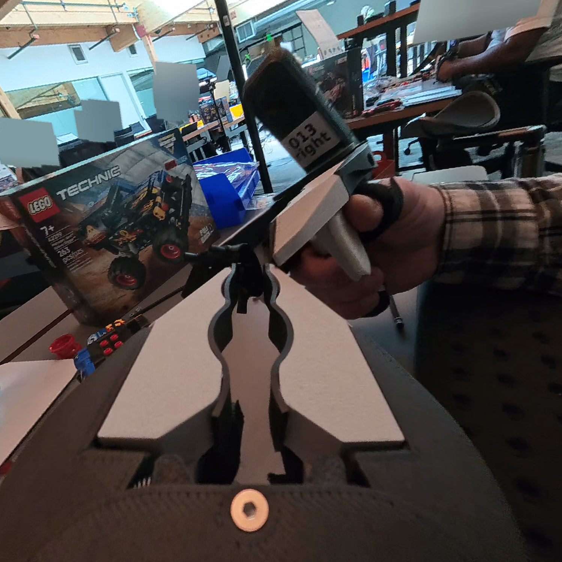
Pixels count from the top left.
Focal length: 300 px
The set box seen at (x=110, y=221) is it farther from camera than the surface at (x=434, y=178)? No
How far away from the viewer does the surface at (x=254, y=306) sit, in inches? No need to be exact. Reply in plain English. 14 inches or so.
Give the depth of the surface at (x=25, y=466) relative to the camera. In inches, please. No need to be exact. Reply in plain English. I'd estimate 2 inches.
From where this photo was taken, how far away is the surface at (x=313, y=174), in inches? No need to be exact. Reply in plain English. Approximately 8 inches.
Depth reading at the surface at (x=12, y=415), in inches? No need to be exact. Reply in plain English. Approximately 11 inches.
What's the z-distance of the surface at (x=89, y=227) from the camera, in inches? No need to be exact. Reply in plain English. About 14 inches.
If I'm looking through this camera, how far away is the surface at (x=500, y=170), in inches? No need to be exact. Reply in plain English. Roughly 69 inches from the viewpoint.
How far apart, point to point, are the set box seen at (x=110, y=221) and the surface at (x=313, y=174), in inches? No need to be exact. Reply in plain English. Close to 12 inches.
